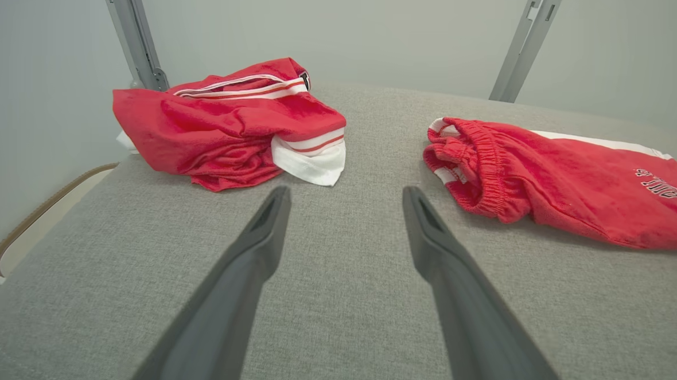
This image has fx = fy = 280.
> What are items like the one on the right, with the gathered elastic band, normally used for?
It looks like a piece of clothing, which is normally worn on the body.
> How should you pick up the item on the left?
Pinch a raised fold and lift gently.
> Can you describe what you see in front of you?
Two crumpled fabric items lie apart on a grey, fabric-like surface, one towards the left and one at the right edge of the view. Both are red with white parts. Behind them is a pale wall with metal strips, and my two gripper fingers reach in from the bottom.
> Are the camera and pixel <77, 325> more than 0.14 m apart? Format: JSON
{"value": true}
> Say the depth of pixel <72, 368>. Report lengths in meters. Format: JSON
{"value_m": 0.169}
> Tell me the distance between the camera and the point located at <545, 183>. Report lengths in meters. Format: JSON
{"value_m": 0.230}
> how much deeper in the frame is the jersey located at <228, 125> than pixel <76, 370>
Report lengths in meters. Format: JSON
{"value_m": 0.087}
